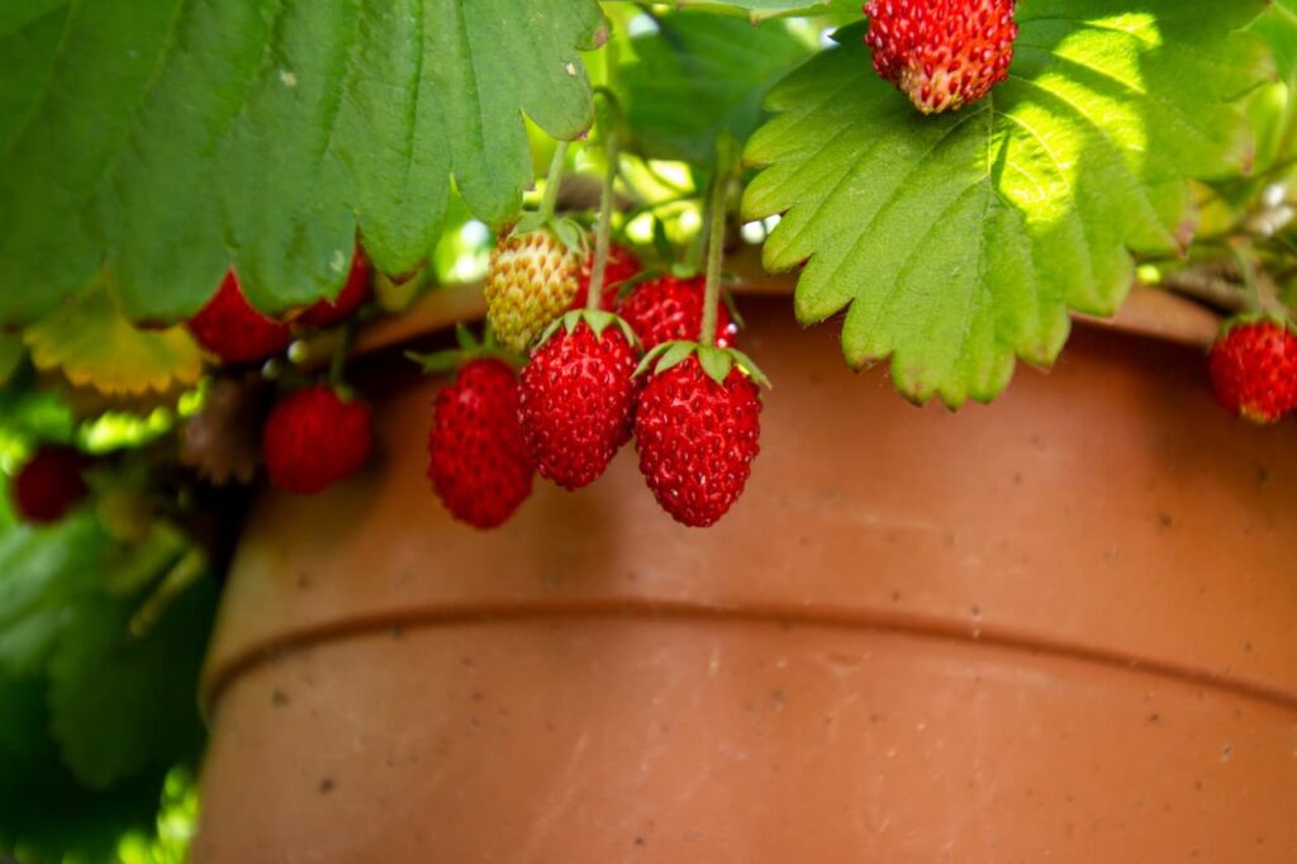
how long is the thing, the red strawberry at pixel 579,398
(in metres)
0.018 meters.

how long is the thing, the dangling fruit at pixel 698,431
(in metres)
0.018 meters.

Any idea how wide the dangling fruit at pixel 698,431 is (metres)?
0.013 meters.

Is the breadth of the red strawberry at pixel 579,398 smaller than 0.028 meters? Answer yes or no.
Yes.

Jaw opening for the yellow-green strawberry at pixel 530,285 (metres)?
0.010 meters.

